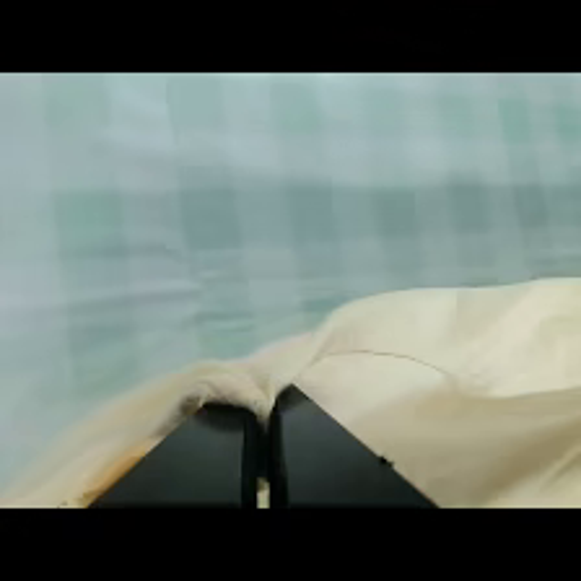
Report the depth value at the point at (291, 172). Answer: 439 millimeters
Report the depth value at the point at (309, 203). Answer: 442 millimeters
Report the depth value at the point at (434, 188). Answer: 503 millimeters
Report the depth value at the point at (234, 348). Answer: 398 millimeters
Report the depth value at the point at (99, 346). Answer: 357 millimeters
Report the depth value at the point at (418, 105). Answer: 506 millimeters
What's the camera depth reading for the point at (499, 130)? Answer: 550 millimeters
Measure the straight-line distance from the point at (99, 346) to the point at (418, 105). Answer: 323 millimeters
